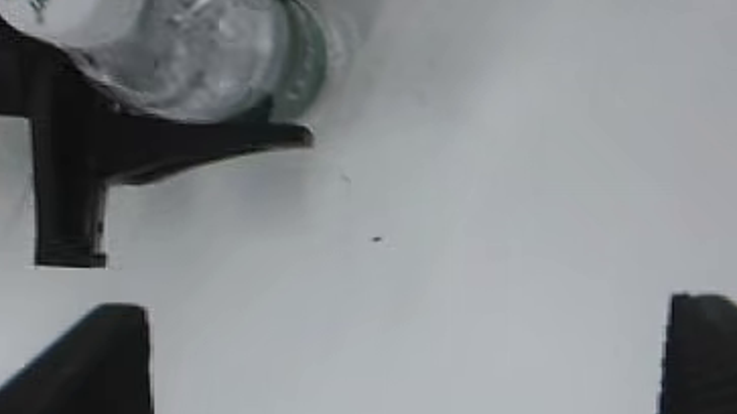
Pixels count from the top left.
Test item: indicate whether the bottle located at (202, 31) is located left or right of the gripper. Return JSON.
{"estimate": "left"}
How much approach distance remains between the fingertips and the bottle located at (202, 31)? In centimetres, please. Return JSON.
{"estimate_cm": 19.1}
